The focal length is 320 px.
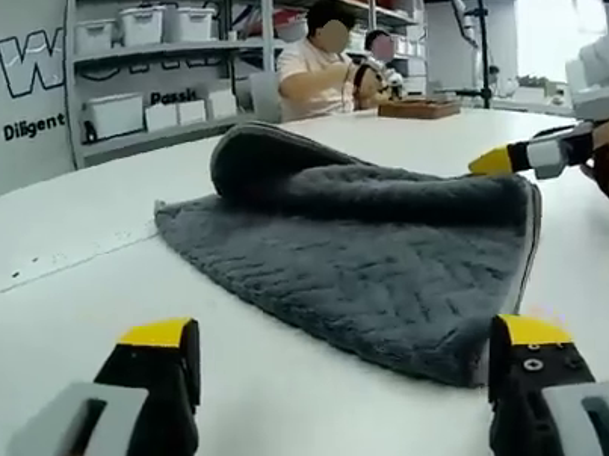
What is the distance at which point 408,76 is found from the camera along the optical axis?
441.1cm

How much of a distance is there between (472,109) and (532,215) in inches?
58.67

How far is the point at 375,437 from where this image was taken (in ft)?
0.379

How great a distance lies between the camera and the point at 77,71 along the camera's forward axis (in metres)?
1.726

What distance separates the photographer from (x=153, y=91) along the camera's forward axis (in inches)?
88.72

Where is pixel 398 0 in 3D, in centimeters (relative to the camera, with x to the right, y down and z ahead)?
(142.2, -358.1, 397.5)

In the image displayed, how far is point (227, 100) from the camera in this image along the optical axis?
7.863 feet

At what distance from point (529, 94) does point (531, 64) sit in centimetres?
270.7

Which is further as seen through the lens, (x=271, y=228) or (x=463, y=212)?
(x=271, y=228)

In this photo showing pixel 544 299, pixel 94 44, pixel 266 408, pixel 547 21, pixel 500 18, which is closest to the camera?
pixel 266 408

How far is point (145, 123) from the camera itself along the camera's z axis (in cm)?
195.8

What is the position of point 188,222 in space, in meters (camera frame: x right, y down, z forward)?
(-0.118, -0.003, 0.311)

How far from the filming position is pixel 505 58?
4358mm

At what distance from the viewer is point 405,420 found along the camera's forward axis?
0.121m

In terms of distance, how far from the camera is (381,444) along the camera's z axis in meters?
0.111

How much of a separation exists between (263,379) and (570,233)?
0.298 m

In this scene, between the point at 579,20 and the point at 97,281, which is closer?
the point at 97,281

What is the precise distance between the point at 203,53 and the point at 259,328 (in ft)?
9.497

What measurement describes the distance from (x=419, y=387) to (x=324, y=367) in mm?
50

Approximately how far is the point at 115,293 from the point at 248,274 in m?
0.116

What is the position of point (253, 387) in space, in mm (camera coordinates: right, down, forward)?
(-28, 82, 148)

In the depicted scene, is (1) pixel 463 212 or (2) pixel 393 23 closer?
(1) pixel 463 212

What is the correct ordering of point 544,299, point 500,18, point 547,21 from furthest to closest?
point 500,18 > point 547,21 > point 544,299
